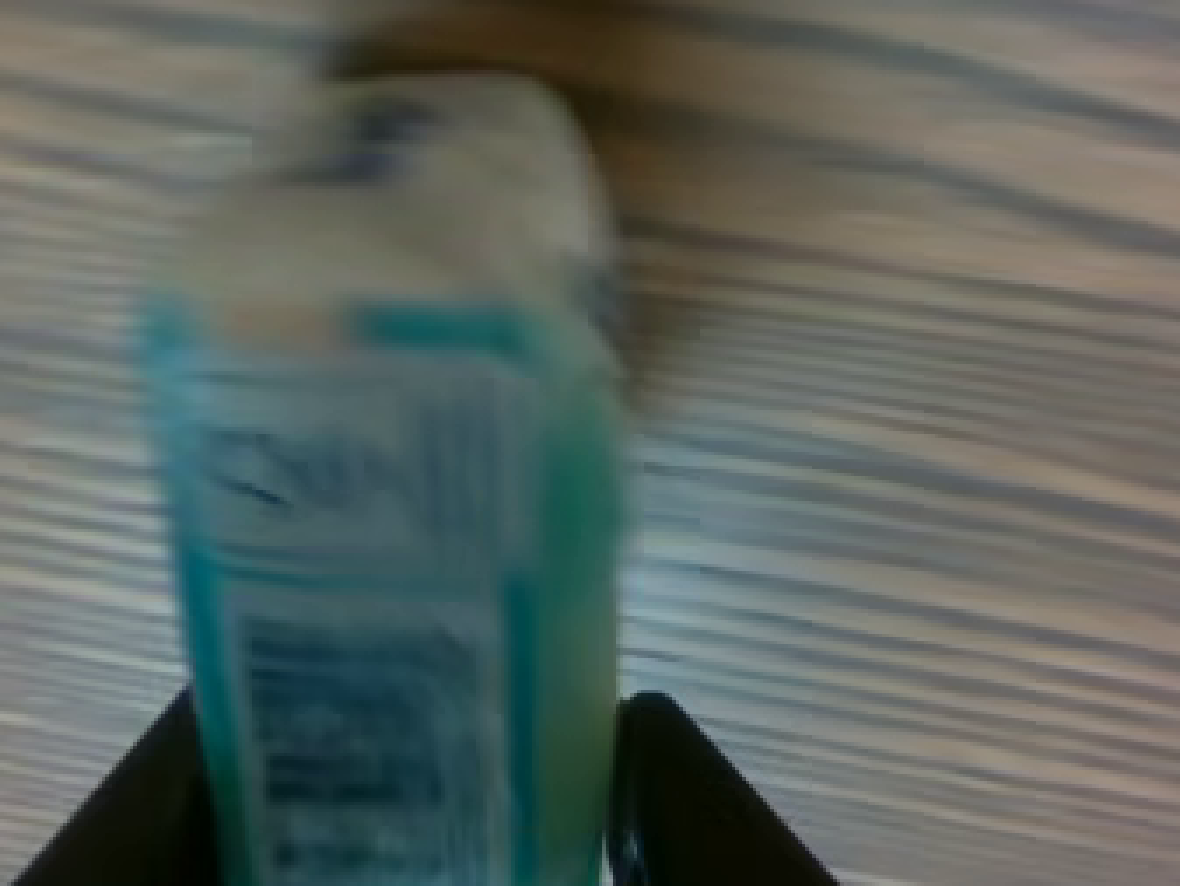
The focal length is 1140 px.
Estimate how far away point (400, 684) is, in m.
0.066
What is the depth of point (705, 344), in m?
0.112
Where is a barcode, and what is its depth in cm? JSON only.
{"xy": [372, 698], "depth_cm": 6.7}
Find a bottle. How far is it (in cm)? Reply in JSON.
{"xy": [379, 365], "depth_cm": 6.1}
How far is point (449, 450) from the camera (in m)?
0.063
